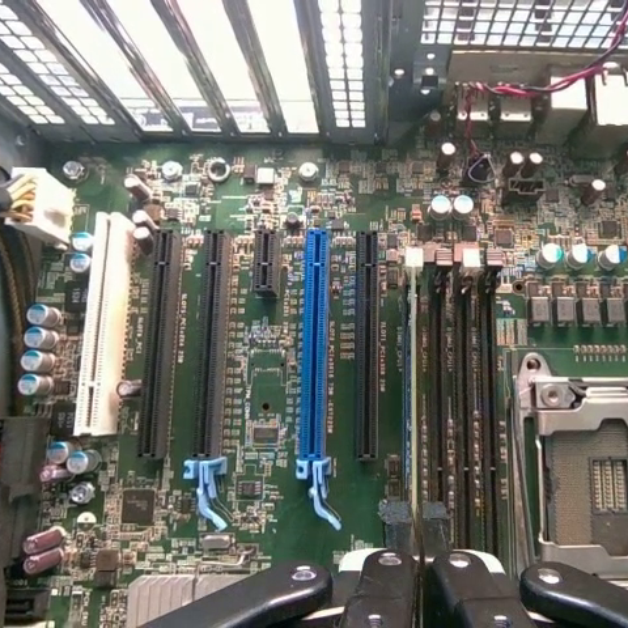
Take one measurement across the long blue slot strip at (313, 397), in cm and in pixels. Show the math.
True size ~ 10.8 cm
Edge pixels: (306, 233), (319, 516)
Size in the image = sqrt((319 - 306)**2 + (516 - 233)**2) = 283 px
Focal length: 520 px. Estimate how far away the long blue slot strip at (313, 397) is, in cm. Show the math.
Depth = focal length * true size / size in the image = 520 * 10.8 / 283 = 19.8 cm
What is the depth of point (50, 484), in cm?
19.8
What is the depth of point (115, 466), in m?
0.200
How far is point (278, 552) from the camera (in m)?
0.196
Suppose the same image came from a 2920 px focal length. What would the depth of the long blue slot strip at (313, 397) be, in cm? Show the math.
Depth = focal length * true size / size in the image = 2920 * 10.8 / 283 = 111.4 cm
